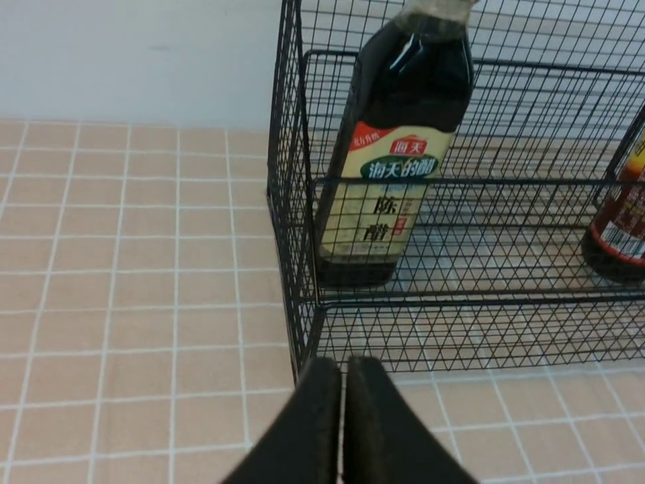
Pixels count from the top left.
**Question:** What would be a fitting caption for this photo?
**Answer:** Dark bottles resting in a black wire rack on beige tiles.

**Question:** What's the 3D distance the squarish bottle seen at column 394, row 154 to the spot at pixel column 420, row 264 in mm?
**Answer:** 162mm

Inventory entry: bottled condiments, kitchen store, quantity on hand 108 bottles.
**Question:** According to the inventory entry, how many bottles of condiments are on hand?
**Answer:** The entry lists 108 bottles on hand.

**Question:** From where this photo was taken, how far away is the squarish bottle seen at column 394, row 154 in mm?
**Answer:** 393mm

**Question:** Identify whichever of the spot at pixel column 399, row 119 and the spot at pixel column 475, row 100 lies farther from the camera.
**Answer:** The spot at pixel column 475, row 100

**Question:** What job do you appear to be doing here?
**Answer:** I seem to be picking up or putting away bottles at a wire rack, though the photo doesn't show which.

**Question:** Quick one: the spot at pixel column 260, row 432 or the spot at pixel column 447, row 259, which is farther out from the camera?
**Answer:** The spot at pixel column 447, row 259

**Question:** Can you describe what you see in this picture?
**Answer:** A black wire rack holding a dark bottle with a cream, red and green label, and part of another bottle at the right edge, stands on a beige tiled surface, with a dark gripper pointing in from the bottom.

